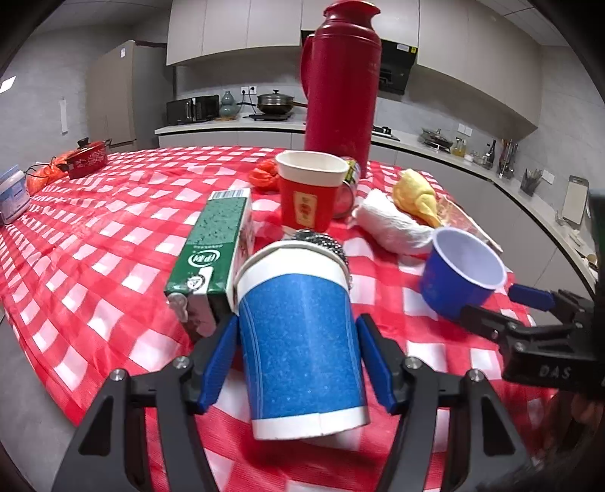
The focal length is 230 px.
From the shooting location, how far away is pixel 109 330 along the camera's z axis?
5.12 inches

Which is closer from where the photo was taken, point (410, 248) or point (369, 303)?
point (369, 303)

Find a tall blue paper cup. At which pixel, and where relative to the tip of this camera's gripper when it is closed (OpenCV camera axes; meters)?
(301,337), offset (0.003, -0.004, -0.045)

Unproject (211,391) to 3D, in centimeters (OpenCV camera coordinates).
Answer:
(-2.9, 4.6, 6.7)

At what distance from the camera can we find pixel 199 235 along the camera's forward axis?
0.476 feet

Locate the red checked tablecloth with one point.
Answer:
(95, 242)

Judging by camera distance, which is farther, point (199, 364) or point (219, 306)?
point (219, 306)

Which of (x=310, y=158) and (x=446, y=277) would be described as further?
(x=310, y=158)

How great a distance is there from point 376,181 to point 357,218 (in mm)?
199

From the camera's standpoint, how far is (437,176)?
55.38 inches

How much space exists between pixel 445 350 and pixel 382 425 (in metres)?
0.079

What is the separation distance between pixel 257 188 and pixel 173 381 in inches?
12.20

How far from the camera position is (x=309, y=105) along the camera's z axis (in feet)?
1.148

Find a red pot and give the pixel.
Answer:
(89, 159)

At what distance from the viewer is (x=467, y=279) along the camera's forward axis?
0.438 feet

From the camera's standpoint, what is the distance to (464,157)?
1.533 m

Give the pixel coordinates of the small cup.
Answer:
[459,269]

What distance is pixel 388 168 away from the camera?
499mm

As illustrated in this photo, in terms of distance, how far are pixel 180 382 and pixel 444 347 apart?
0.566ft

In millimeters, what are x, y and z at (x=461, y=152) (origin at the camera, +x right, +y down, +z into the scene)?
(1519, -958, 1537)

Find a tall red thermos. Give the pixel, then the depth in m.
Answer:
(342,83), 0.294 m

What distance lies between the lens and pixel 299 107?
178.6 centimetres
